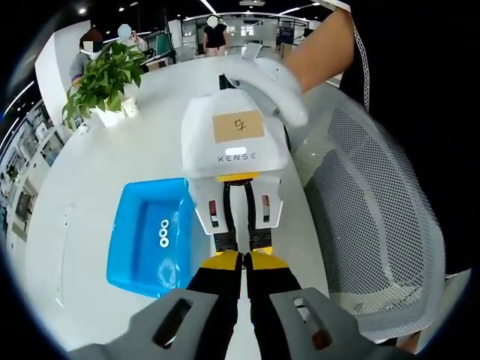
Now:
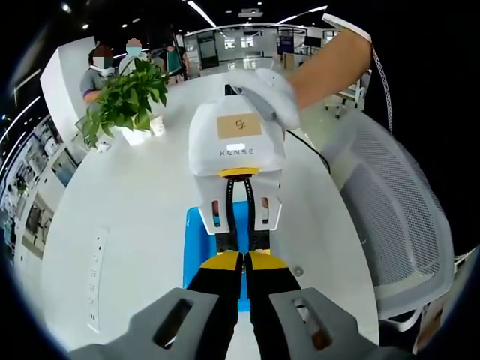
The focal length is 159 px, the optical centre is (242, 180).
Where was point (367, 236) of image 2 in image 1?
[333, 239]
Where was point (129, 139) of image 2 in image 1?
[104, 120]
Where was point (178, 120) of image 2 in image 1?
[151, 101]
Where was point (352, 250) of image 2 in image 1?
[309, 255]
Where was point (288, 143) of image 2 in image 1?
hidden
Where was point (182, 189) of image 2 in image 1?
[135, 168]
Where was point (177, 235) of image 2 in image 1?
hidden
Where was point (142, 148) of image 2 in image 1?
[114, 129]
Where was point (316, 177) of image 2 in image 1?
hidden
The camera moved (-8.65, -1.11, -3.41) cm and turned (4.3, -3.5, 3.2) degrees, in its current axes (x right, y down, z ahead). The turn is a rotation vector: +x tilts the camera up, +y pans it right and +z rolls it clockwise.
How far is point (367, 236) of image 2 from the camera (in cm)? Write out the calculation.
In image 1: (333, 239)
Lens distortion: too large to triangulate
Estimated depth ≈ 23.5 cm
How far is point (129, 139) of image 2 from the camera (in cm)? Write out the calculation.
In image 1: (104, 120)
Lens distortion: too large to triangulate
Estimated depth ≈ 51.7 cm
